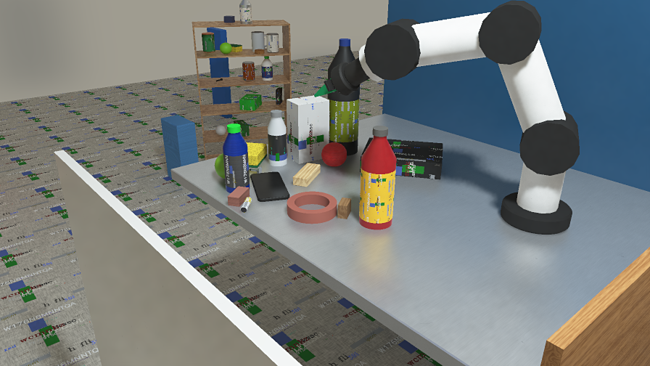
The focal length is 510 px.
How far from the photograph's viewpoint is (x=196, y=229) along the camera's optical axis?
2502mm

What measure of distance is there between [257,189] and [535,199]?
0.605 m

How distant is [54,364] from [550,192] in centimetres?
160.0

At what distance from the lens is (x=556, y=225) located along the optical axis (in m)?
1.007

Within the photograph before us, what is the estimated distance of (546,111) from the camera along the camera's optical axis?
0.953 m

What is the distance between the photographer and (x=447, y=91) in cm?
157.4

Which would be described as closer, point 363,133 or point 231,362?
point 231,362

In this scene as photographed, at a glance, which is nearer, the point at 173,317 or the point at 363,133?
the point at 173,317

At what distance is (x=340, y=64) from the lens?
42.90 inches

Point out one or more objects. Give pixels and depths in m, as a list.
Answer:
- bottle [377,182]: 0.989 m

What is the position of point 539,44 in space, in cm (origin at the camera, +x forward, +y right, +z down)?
(94.1, 39.9, -25.7)

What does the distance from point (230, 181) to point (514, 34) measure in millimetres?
674

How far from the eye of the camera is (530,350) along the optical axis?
2.350 ft

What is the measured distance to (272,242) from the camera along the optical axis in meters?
1.010

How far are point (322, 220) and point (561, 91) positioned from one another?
73.7 centimetres

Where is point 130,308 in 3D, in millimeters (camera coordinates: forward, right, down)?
(966, -371, 241)

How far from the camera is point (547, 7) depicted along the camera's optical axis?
4.195 ft

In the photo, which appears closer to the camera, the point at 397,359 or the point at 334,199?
the point at 334,199
